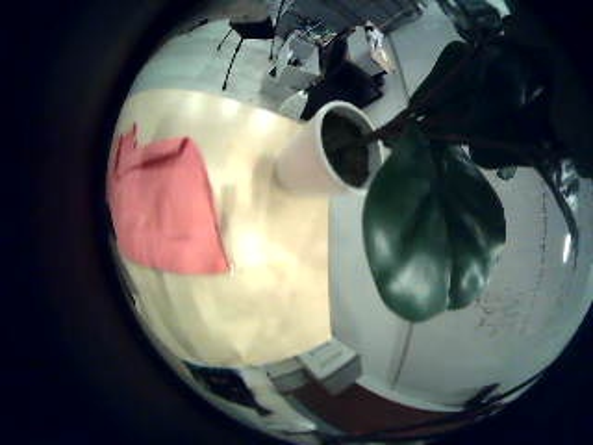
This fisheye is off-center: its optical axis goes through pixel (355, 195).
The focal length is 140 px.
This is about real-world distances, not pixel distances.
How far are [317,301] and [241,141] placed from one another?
51.2cm

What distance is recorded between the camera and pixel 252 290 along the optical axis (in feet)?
0.82

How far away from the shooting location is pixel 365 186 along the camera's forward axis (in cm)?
28.5

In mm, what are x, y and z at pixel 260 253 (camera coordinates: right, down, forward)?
(-232, 139, 282)

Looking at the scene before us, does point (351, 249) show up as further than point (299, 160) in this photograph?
Yes

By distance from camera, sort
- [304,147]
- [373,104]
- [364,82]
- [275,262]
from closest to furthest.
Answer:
[304,147], [275,262], [364,82], [373,104]

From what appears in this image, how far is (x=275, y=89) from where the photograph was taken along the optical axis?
0.89 metres

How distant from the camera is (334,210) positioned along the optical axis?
106.2cm

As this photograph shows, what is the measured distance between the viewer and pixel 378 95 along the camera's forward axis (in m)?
0.89

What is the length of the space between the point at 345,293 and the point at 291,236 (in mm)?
858

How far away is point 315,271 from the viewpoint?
1.275ft

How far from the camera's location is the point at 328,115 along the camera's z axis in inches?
10.42

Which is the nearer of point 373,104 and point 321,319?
point 321,319

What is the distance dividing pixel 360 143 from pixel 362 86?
90.1 centimetres

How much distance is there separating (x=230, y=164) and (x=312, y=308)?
474mm

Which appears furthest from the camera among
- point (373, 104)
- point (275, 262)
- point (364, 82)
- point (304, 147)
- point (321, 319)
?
point (373, 104)

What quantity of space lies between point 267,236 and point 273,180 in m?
0.14

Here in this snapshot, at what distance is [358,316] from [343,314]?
0.548ft

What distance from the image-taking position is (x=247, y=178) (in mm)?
277

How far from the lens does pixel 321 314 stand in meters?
0.38

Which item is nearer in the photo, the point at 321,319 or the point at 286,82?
the point at 321,319

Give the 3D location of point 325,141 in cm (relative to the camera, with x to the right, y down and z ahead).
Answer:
(-7.2, -12.8, 31.3)

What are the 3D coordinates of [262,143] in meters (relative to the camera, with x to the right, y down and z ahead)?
(-0.242, -0.135, 0.305)
